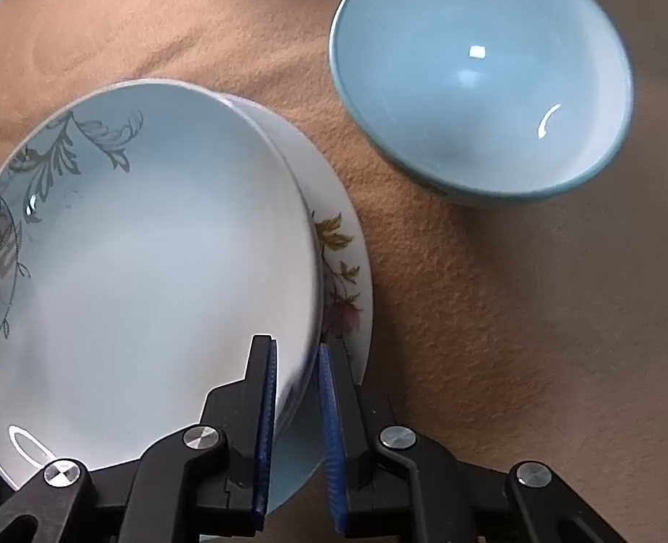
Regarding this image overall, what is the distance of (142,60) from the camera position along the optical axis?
0.232 metres

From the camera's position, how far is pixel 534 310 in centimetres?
16.5

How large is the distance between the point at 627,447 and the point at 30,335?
0.264 m

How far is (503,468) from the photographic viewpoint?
0.506 ft

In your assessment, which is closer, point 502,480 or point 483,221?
point 502,480

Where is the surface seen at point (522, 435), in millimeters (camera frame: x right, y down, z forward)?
(74, 64, 156)

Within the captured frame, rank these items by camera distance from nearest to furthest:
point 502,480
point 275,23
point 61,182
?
point 502,480
point 61,182
point 275,23

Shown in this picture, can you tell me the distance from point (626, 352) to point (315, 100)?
0.179 metres

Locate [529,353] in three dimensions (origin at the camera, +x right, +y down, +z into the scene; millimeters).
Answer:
(77, 33, 162)

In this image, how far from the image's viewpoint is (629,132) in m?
0.171

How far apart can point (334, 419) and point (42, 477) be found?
0.058 m

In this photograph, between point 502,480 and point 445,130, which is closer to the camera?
point 502,480

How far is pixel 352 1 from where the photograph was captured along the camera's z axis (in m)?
0.141

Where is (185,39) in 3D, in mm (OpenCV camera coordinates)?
(-86, -137, 229)

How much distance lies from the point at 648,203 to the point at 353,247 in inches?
5.40

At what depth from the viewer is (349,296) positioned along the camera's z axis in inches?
5.83

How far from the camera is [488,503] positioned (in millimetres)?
70

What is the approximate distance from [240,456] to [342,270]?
0.084 m

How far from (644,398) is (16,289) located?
28.4cm

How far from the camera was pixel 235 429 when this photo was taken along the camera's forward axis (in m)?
0.085

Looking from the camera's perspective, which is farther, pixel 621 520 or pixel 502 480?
pixel 621 520

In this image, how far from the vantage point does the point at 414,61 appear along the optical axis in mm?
162

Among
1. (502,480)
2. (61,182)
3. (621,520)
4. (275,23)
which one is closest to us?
(502,480)
